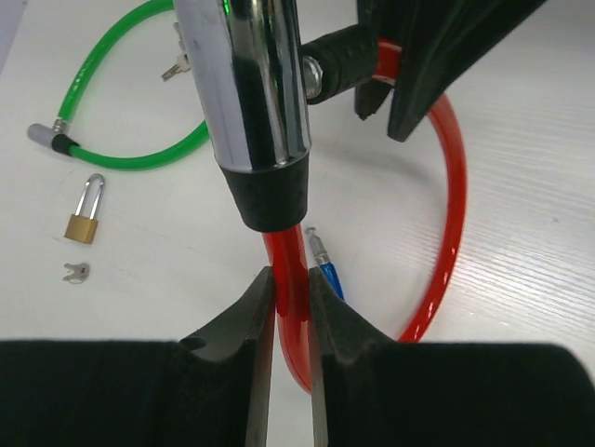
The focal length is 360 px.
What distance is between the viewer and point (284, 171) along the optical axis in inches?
3.73

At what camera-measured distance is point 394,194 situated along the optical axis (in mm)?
286

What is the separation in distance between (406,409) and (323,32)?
34.9cm

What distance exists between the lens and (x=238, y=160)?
0.302 ft

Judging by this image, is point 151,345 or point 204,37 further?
point 204,37

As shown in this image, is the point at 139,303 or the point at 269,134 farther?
the point at 139,303

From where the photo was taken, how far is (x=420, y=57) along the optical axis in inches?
4.58

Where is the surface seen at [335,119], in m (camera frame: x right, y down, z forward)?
(0.030, -0.093, 0.309)

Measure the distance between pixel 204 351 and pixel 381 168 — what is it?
9.87 inches

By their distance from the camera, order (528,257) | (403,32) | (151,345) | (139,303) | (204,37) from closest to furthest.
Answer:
(151,345) < (204,37) < (403,32) < (528,257) < (139,303)

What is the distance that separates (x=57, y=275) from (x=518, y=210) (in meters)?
0.441

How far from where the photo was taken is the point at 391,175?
0.289 meters

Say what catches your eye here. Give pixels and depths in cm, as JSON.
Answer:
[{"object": "chrome lock barrel", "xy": [251, 84], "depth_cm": 8.0}, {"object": "black collar", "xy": [270, 200], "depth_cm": 10.1}]

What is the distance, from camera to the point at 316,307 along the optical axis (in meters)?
0.100

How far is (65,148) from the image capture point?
0.383m

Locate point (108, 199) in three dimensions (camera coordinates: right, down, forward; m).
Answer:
(-0.200, -0.030, 0.375)

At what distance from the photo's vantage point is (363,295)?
0.284m

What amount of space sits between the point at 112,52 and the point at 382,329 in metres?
0.406
